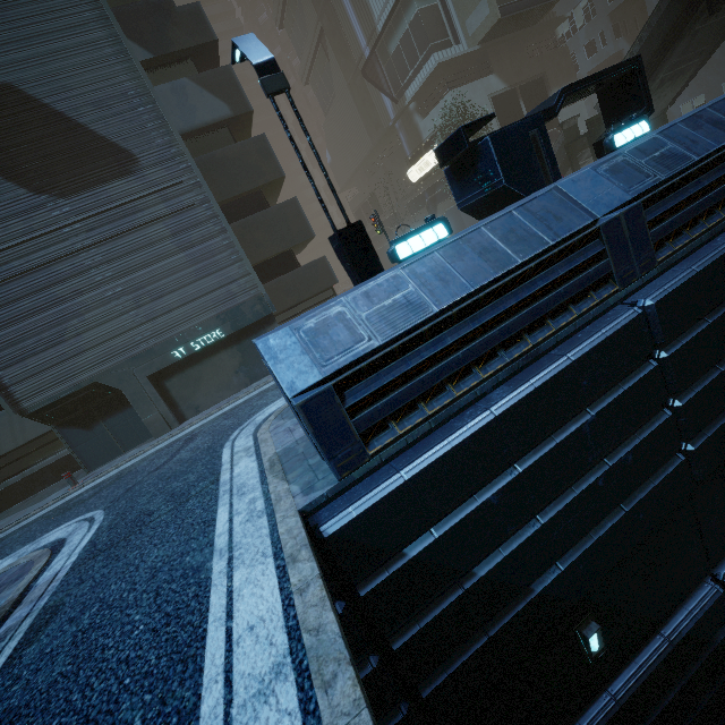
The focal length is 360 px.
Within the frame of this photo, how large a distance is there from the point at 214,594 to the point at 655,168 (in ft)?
30.4

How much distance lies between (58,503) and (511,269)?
47.2ft

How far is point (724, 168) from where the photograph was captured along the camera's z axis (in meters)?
6.72

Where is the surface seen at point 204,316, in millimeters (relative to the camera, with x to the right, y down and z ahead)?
(-5981, -1736, 13719)

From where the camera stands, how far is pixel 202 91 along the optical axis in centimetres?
1570

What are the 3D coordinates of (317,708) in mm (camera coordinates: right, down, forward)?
(-281, 2172, 2275)

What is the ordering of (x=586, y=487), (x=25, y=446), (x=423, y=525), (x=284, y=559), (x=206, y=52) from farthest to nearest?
(x=206, y=52) → (x=25, y=446) → (x=586, y=487) → (x=423, y=525) → (x=284, y=559)

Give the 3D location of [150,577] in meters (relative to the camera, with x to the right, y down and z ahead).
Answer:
(-2.73, 2.76, 4.65)

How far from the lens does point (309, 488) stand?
4824mm

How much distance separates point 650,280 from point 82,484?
16576 mm

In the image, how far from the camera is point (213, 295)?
45.2 feet

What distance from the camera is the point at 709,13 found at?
12.7 metres

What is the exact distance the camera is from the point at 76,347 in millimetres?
12461

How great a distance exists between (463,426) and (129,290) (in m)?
13.0

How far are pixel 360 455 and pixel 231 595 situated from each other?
201 centimetres

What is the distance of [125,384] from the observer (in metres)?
13.0

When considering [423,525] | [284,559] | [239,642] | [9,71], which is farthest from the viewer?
[9,71]

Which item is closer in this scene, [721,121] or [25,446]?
[721,121]

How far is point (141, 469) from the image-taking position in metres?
10.4

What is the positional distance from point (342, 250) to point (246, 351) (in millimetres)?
8950

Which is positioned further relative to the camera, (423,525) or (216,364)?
(216,364)

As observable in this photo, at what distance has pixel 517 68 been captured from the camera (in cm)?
2712

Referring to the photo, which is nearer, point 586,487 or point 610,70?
point 586,487
